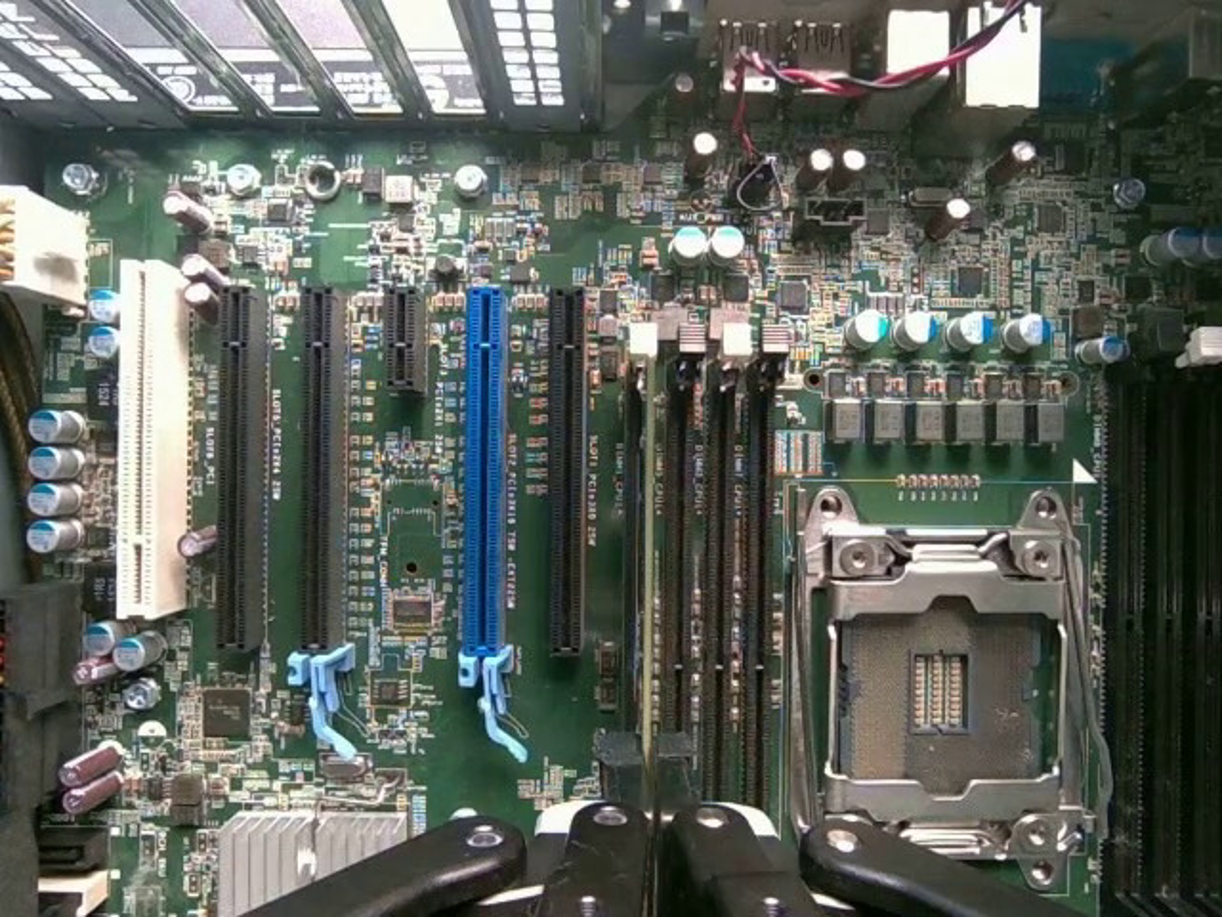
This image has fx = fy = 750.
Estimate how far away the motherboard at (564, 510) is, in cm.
19.4
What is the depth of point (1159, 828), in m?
0.194
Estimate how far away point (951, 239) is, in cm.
19.7
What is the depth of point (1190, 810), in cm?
19.4
